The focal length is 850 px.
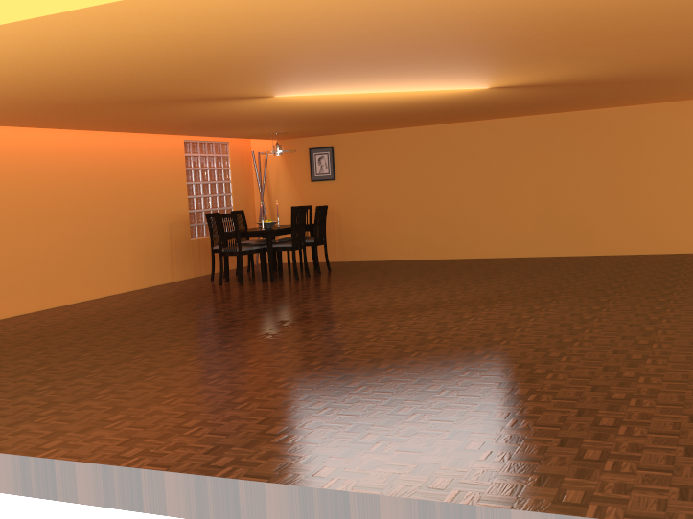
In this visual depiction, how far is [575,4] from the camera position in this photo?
369cm

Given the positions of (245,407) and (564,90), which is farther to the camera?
(564,90)

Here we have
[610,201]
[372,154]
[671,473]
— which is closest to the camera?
[671,473]

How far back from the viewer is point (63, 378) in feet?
15.9

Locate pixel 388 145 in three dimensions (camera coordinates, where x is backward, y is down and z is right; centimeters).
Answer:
(-1108, -149, 55)

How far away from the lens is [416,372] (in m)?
4.52

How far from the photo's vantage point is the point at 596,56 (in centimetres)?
545

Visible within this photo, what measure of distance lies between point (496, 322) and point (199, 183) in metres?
5.73

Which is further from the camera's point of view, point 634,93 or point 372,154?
point 372,154

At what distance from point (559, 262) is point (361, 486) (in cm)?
722

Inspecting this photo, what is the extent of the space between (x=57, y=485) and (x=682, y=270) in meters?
6.61

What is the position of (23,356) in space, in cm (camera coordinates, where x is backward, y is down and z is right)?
(-563, 66, -217)

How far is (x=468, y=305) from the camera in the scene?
6776 millimetres

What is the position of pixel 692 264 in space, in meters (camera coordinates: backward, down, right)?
(-8.68, 0.05, 3.43)

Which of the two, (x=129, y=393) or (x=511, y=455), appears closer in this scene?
(x=511, y=455)

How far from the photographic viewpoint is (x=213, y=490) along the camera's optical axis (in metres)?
3.03

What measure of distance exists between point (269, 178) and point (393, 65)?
6797mm

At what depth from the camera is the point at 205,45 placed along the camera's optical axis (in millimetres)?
3996

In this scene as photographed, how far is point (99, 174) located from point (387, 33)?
563 cm

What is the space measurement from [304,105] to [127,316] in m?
2.38

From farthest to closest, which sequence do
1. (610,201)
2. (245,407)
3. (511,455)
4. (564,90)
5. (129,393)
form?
1. (610,201)
2. (564,90)
3. (129,393)
4. (245,407)
5. (511,455)

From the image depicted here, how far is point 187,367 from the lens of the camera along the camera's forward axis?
16.3ft

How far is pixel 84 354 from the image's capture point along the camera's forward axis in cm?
557
